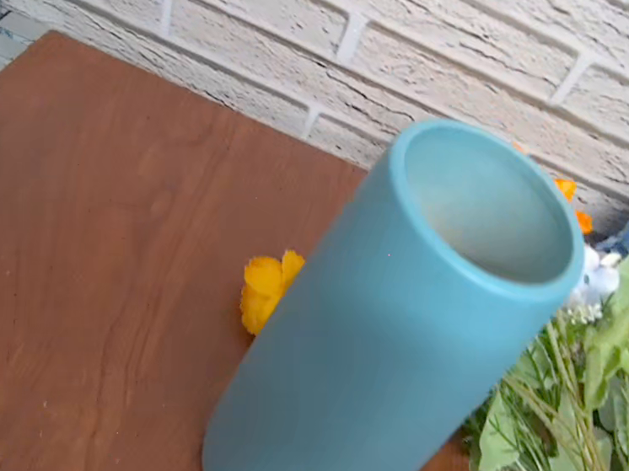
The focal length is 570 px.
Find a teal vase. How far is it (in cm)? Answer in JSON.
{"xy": [445, 264], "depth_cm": 15.8}
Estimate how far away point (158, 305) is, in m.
0.35
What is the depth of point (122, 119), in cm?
43.5
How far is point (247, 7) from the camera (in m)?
0.46
